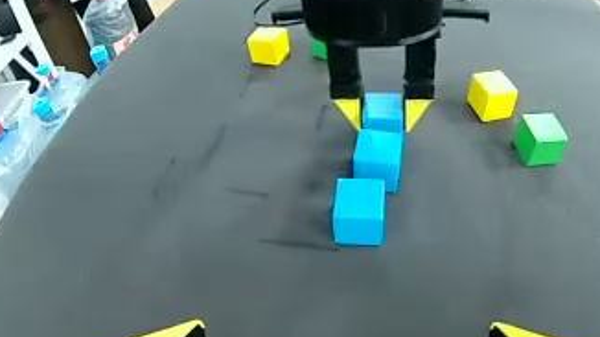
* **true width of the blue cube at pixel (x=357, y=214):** 0.029 metres
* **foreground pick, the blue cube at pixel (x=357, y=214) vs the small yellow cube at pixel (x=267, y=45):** The blue cube
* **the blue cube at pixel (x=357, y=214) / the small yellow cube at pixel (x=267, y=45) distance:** 0.221 metres
